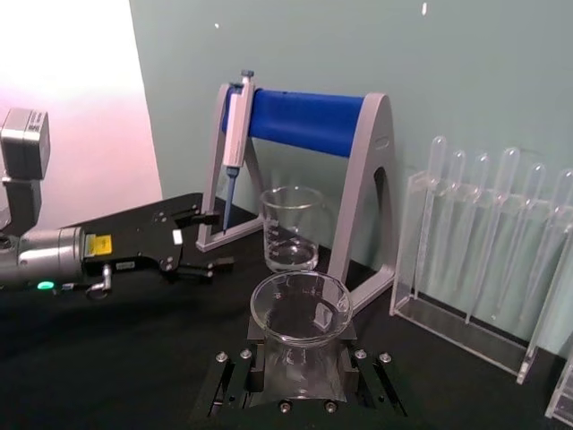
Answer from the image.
depth reading for the blue stand near [309, 121] (inches): 17
flask (x, y): [301, 314]
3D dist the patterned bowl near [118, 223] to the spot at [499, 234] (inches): Not visible.
direct distance the spot at [295, 72]–the spot at [386, 64] (inches): 6
